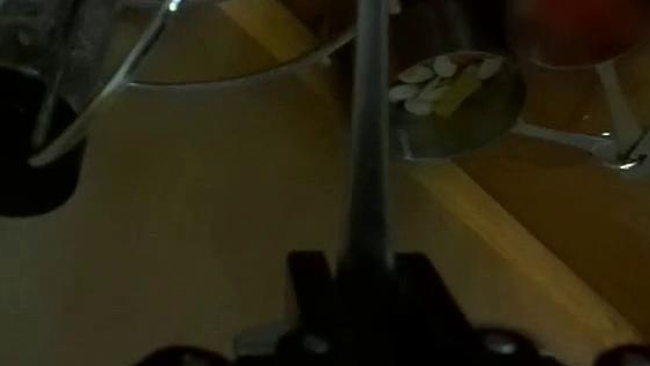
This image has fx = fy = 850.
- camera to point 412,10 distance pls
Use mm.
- 452mm
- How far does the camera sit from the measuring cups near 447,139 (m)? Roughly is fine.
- 0.49m
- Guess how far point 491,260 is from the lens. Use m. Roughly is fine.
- 0.54m
